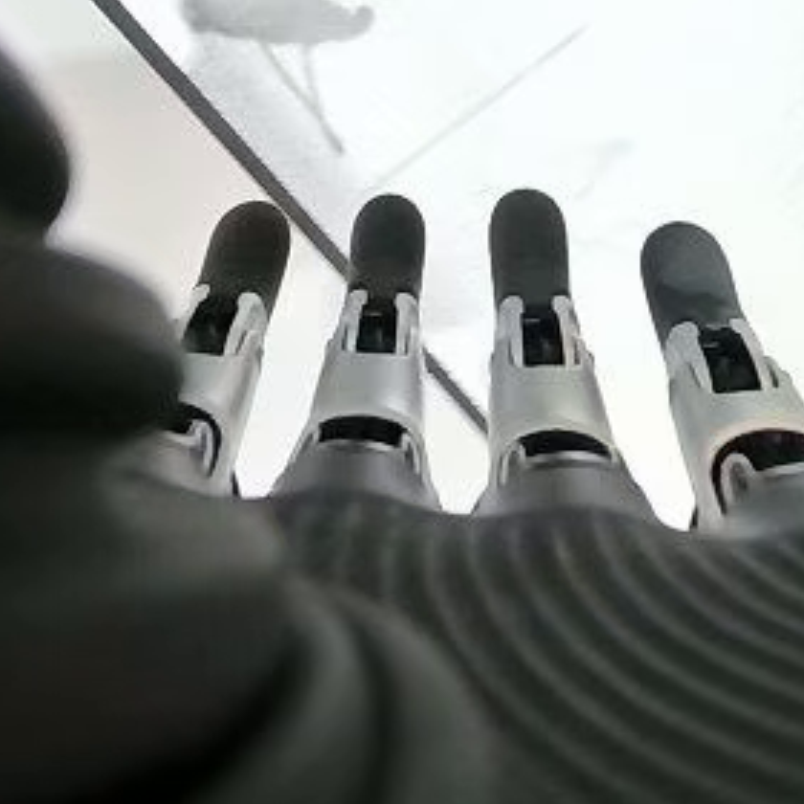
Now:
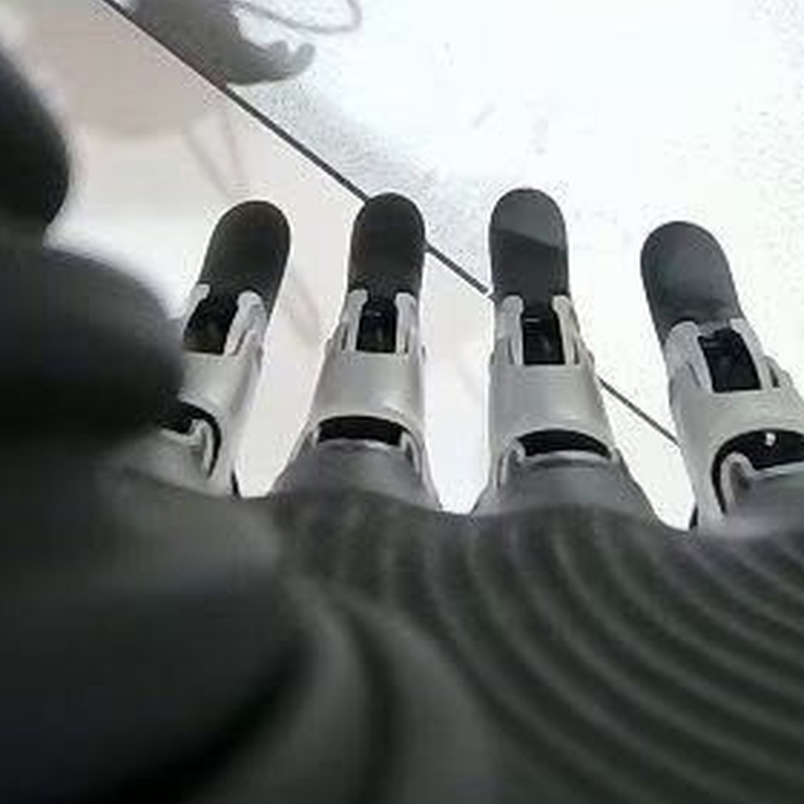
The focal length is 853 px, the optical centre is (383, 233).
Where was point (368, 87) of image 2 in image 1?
[320, 96]
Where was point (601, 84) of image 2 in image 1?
[552, 142]
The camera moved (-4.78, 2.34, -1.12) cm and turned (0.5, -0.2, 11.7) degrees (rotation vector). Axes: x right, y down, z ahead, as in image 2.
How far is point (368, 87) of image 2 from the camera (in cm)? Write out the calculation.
Same point in image 1: (320, 96)
Lens distortion: small
Without the rotation = (320, 96) rotated by (-0.5, 0.2, -11.7) degrees = (297, 119)
Disparity in x = 297 − 368 = -71 px
Pixels from centre = 297 − 383 = -86 px
Depth = (focal length × move right − pixels from centre × move ahead) / disparity = (853 × (-4.78) − (-86) × (-1.12)) / (-71) = (-4077.34 − 96.32) / (-71) = -4173.66 / (-71) = 58.8 cm
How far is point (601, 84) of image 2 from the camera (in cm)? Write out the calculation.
Same point in image 1: (552, 142)
Lens distortion: small
Without the rotation = (552, 142) rotated by (-0.5, 0.2, -11.7) degrees = (534, 117)
Disparity in x = 534 − 601 = -67 px
Pixels from centre = 534 − 383 = 151 px
Depth = (focal length × move right − pixels from centre × move ahead) / disparity = (853 × (-4.78) − 151 × (-1.12)) / (-67) = (-4077.34 − (-169.12)) / (-67) = -3908.22 / (-67) = 58.3 cm
